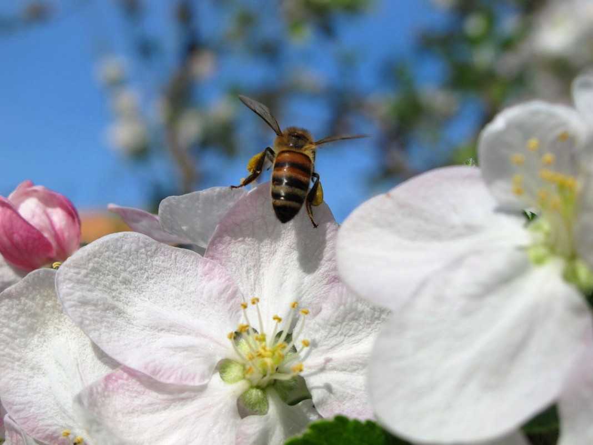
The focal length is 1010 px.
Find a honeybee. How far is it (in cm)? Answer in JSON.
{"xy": [289, 165], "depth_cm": 9.6}
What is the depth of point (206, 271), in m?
0.079
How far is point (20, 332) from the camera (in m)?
0.078
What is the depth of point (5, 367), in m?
0.077
